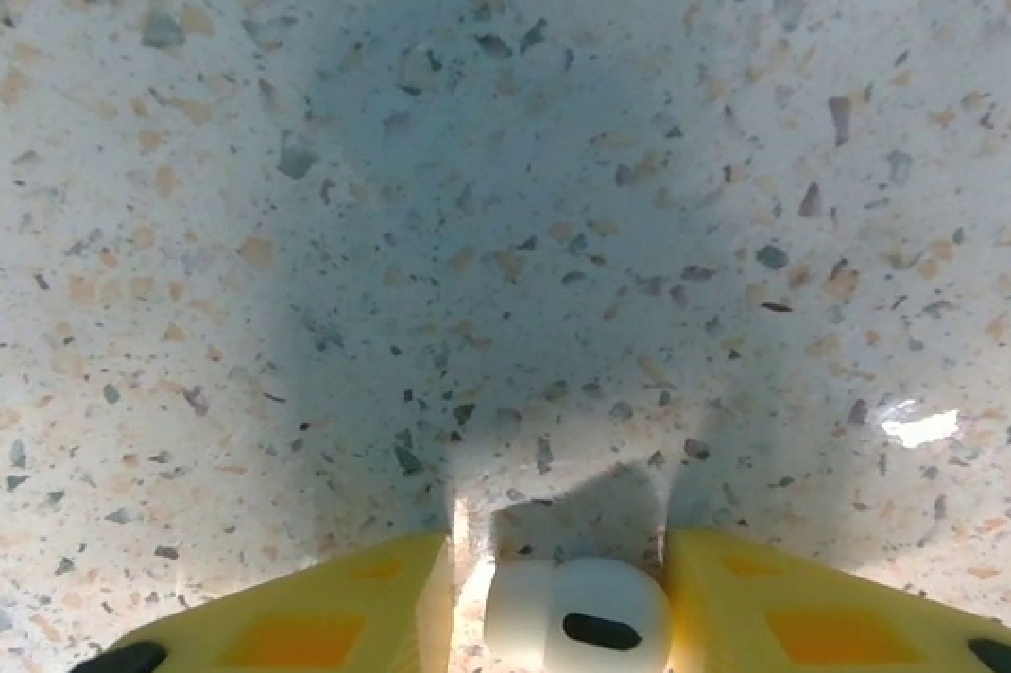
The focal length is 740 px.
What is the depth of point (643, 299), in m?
0.081
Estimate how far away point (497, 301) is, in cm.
8.1
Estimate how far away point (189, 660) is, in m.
0.062
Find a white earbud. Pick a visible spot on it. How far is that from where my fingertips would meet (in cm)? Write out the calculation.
Where the fingertips would meet: at (559, 564), depth ≈ 9.3 cm
White earbud: at (581, 621), depth ≈ 8.3 cm
Ahead = object depth - fingertip depth = 8.3 - 9.3 = -1.0 cm
Right of the fingertips ≈ 0.2 cm
Down from the fingertips ≈ 0.3 cm
Straight-line distance = sqrt(ahead^2 + right^2 + down^2) = sqrt((-1.0)^2 + 0.2^2 + 0.3^2) = 1.1 cm
